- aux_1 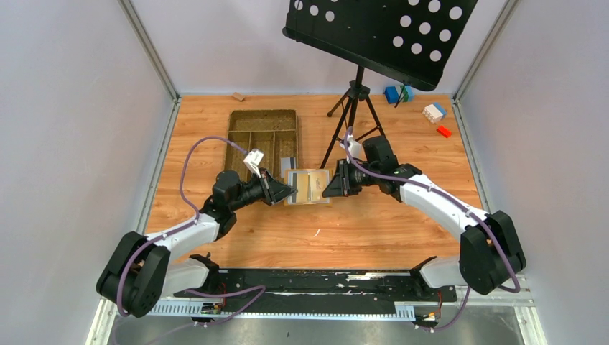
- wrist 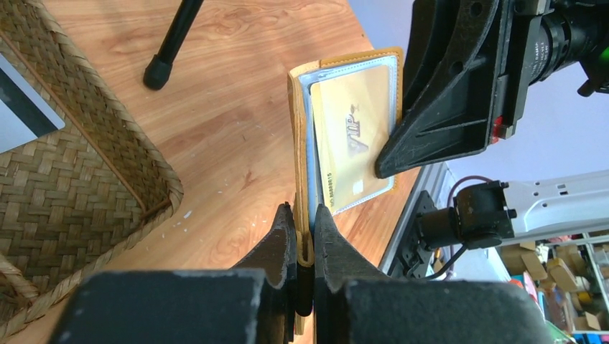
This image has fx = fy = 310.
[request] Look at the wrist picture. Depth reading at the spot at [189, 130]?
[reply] around 11.1 in
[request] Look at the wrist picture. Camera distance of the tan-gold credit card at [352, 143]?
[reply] around 7.2 in
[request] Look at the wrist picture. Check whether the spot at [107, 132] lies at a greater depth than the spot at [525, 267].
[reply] no
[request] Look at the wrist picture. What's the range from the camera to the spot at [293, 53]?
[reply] around 17.6 in
